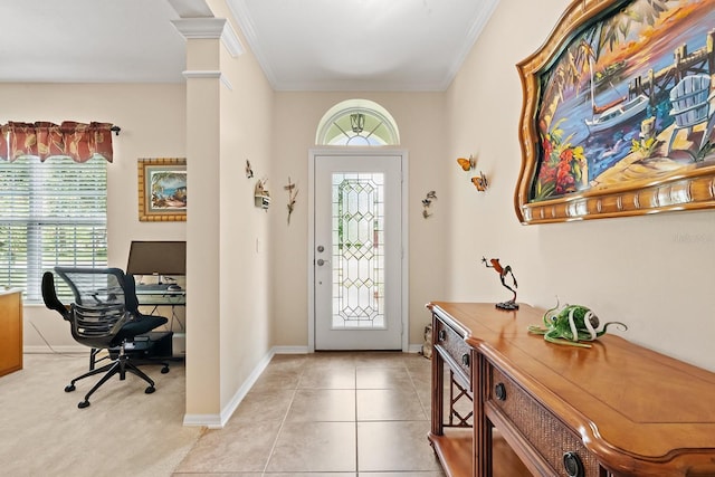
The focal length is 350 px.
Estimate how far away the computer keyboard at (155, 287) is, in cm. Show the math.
Edges: (136, 287), (169, 287)
True size ≈ 30.6 cm
Apparent size = 169 − 136 = 33 px
Distance from the camera = focal length × true size / apparent size = 350 × 30.6 / 33 = 324.5 cm
